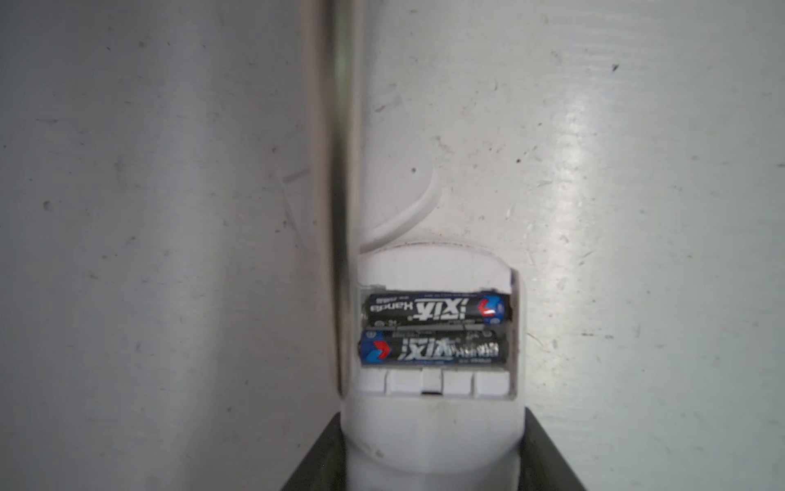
### what is distance of the remote at column 428, row 434 to the camera
70mm.

